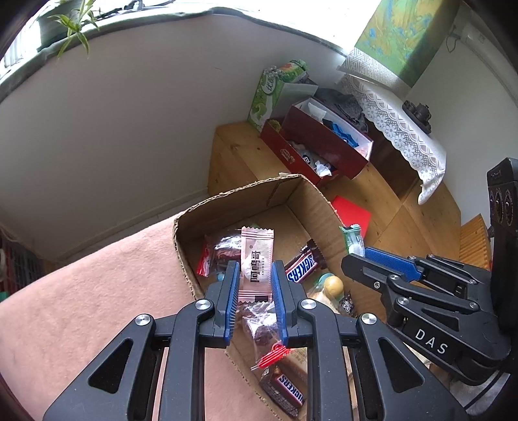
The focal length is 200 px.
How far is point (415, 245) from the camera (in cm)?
72.7
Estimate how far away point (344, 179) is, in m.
0.759
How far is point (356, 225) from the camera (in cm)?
16.0
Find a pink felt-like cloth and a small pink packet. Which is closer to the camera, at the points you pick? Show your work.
Pink felt-like cloth: at (121, 288), depth ≈ 17.4 cm
Small pink packet: at (256, 240), depth ≈ 13.2 cm
Comparison: 13.2 < 17.4
Closer to the camera: small pink packet
